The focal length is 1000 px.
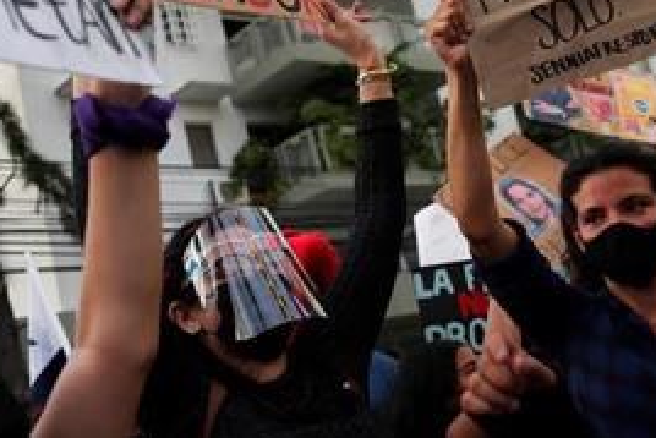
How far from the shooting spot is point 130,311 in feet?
5.72

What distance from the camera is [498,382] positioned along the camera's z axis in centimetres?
209

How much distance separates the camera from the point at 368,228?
2.66m

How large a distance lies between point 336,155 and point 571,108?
12.0 meters

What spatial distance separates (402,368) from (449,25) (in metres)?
1.04

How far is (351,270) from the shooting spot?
2613 millimetres

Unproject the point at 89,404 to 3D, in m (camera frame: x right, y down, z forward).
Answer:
(-0.39, 0.30, 1.64)

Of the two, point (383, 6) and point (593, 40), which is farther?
point (383, 6)

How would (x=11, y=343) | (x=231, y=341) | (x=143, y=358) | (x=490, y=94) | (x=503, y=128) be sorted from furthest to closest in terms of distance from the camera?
1. (x=503, y=128)
2. (x=11, y=343)
3. (x=490, y=94)
4. (x=231, y=341)
5. (x=143, y=358)

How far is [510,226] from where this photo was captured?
2.56m

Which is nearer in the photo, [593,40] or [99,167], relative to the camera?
[99,167]

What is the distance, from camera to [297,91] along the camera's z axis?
749 inches

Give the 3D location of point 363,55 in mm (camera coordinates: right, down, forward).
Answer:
(103, -479, 2924)

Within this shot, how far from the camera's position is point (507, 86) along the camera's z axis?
3045 millimetres

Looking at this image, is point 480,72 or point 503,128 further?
point 503,128

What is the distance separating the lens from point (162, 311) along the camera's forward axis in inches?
94.4

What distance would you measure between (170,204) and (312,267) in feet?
47.1

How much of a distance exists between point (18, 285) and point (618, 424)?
17.1 metres

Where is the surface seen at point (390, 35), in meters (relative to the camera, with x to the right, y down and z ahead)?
(1.24, -3.65, 19.91)

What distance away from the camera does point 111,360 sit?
5.57 feet

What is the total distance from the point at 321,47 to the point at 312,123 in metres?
1.43

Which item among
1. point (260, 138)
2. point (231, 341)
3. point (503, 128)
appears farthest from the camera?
point (503, 128)

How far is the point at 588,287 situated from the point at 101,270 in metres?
1.67
